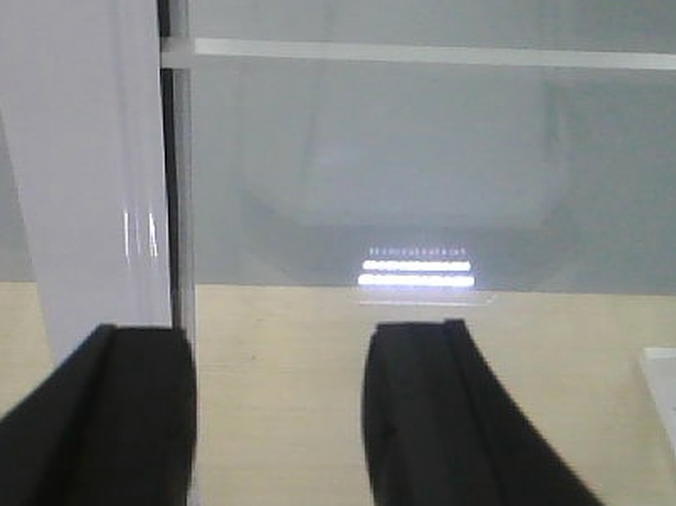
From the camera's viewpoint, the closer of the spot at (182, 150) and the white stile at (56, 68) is the white stile at (56, 68).
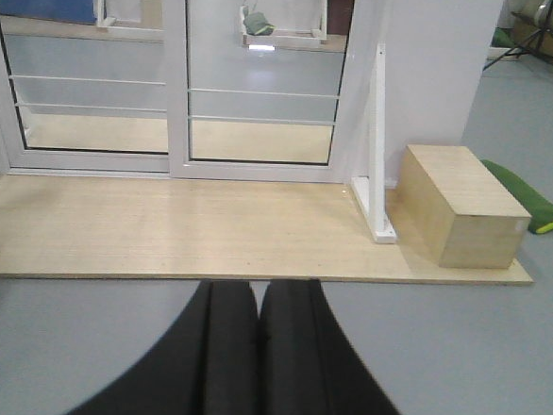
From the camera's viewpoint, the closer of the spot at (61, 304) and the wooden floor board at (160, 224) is the spot at (61, 304).
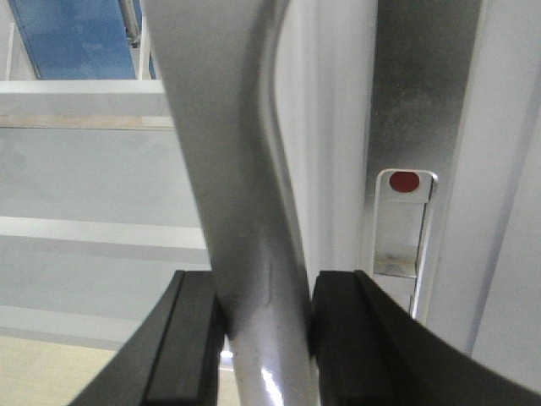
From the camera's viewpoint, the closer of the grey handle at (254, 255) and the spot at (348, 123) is the grey handle at (254, 255).
